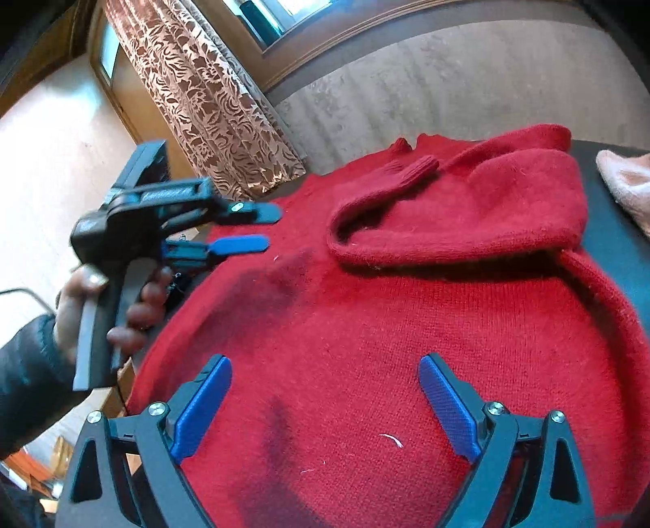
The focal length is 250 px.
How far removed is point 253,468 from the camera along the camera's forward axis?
103 millimetres

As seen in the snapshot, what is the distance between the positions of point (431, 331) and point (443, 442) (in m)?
0.059

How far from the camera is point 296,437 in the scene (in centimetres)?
10.9

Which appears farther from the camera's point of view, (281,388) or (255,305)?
(255,305)

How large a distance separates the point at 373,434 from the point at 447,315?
0.234 feet

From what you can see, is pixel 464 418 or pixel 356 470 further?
pixel 356 470

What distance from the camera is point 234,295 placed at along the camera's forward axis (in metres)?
0.240

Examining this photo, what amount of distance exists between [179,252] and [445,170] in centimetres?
25.8

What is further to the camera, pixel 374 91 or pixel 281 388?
pixel 374 91

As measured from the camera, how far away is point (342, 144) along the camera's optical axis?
659 mm

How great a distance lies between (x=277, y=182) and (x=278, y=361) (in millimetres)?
646

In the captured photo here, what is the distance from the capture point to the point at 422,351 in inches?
4.59

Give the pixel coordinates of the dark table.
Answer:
(609, 244)

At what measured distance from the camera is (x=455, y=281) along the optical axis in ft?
0.441

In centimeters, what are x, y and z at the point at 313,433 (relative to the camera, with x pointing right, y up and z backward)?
(-0.6, -7.5, -10.7)

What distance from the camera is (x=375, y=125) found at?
0.574 meters

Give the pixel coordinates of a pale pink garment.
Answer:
[626, 183]

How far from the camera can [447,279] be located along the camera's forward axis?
0.138m

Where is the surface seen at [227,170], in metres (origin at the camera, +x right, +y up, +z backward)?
(-0.316, 0.358, -0.722)
